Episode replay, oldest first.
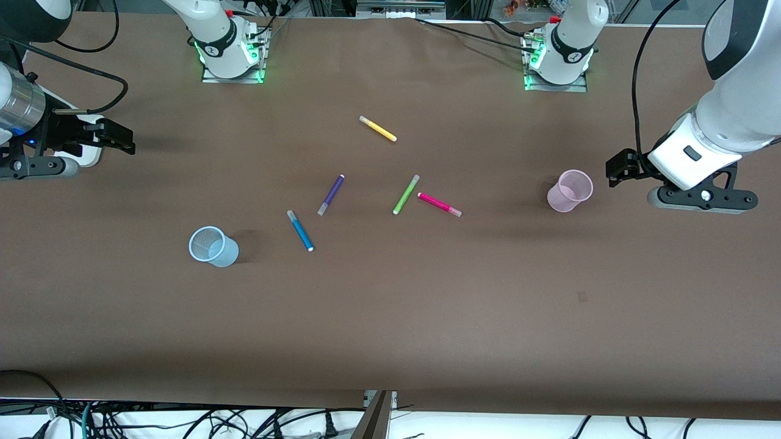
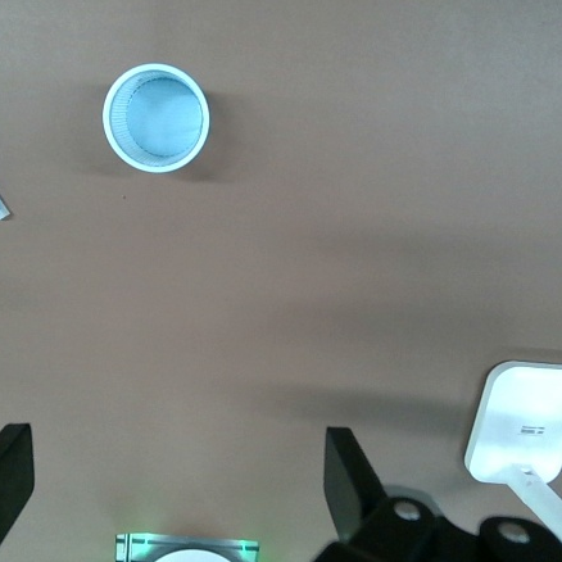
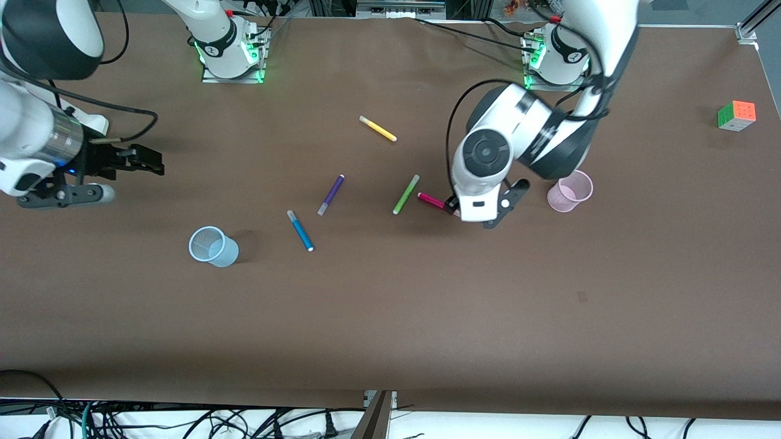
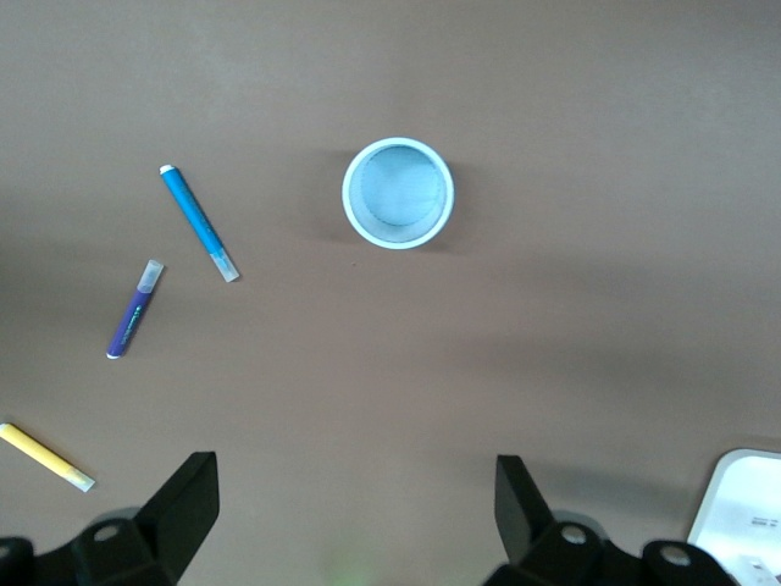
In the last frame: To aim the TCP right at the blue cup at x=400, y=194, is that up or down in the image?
up
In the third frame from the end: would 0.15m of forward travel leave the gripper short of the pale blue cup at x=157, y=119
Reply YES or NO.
YES
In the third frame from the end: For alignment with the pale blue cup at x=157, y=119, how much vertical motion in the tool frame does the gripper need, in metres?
up 0.161m
